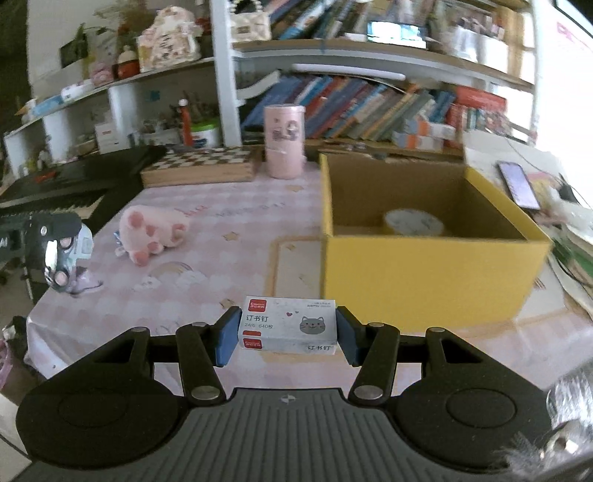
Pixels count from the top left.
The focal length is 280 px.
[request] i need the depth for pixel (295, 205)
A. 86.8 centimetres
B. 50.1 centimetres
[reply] B.
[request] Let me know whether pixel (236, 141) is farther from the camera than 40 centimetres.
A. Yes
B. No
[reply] A.
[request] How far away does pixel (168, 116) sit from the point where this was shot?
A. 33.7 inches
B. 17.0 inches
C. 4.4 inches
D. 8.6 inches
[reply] A.
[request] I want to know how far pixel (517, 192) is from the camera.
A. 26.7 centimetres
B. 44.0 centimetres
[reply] B.
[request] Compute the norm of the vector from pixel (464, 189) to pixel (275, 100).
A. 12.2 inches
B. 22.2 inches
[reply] B.
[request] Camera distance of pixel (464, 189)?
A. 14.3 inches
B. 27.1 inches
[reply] A.
